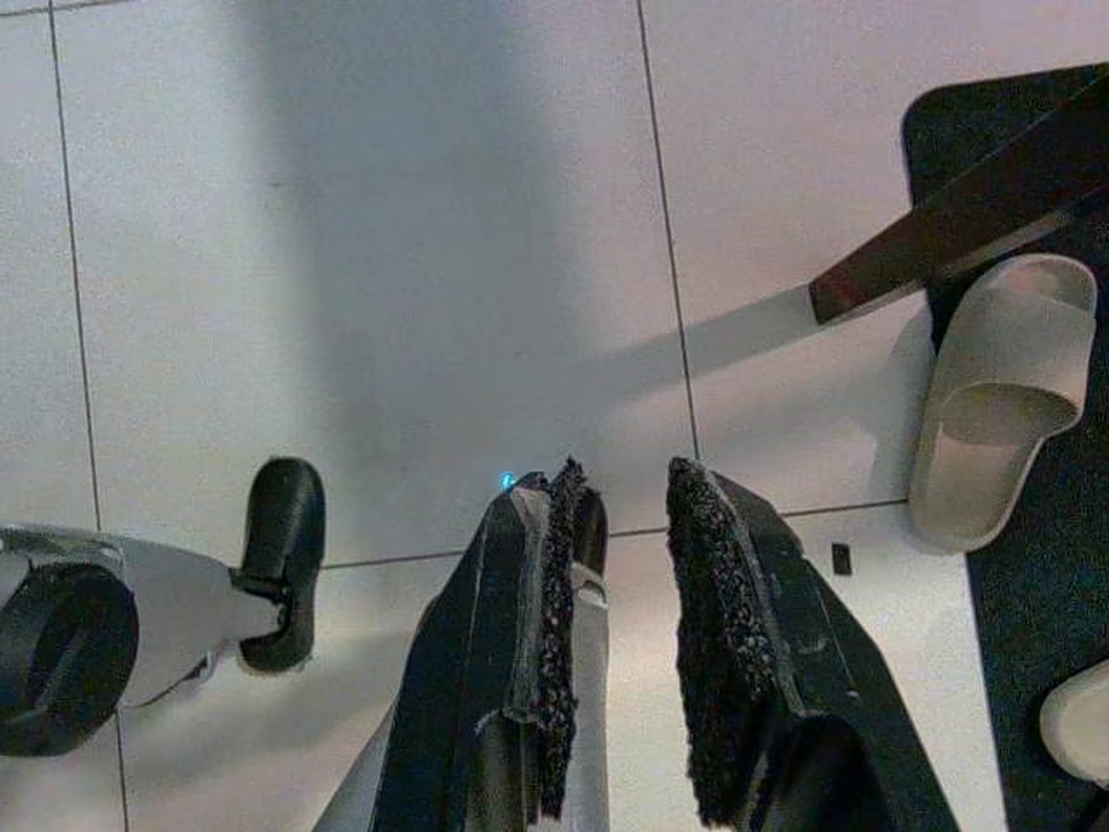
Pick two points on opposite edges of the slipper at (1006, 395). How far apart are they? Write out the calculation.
Real size ≈ 25.5 cm
Edges: (968, 550), (1042, 254)
Size in the image = √((1042 - 968)² + (550 - 254)²) = 305 px
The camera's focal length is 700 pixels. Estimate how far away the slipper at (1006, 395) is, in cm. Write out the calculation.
Depth = focal length × real size / size in the image = 700 × 25.5 / 305 = 58.5 cm
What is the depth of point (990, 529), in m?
0.602
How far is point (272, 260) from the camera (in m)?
0.667
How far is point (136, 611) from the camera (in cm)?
36.3
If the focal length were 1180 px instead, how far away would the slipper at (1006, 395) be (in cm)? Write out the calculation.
Depth = focal length × real size / size in the image = 1180 × 25.5 / 305 = 98.7 cm
